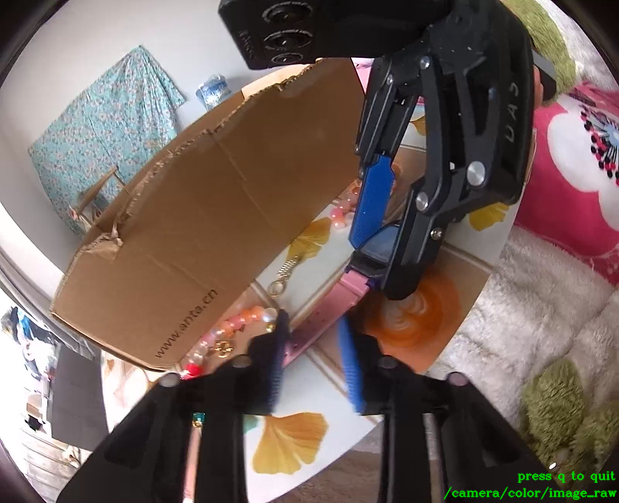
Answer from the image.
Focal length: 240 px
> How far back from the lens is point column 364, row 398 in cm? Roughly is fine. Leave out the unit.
6
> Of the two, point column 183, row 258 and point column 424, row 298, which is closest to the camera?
point column 424, row 298
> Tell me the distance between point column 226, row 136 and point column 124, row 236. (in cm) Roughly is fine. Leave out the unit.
8
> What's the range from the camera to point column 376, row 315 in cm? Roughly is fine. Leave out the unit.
12
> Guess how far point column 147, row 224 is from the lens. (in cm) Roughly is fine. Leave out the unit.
11
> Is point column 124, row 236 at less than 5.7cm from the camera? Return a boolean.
false
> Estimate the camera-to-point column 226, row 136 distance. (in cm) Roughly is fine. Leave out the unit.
12
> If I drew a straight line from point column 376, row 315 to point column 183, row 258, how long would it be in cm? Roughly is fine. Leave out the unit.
12
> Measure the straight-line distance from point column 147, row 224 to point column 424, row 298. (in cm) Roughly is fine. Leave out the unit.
15
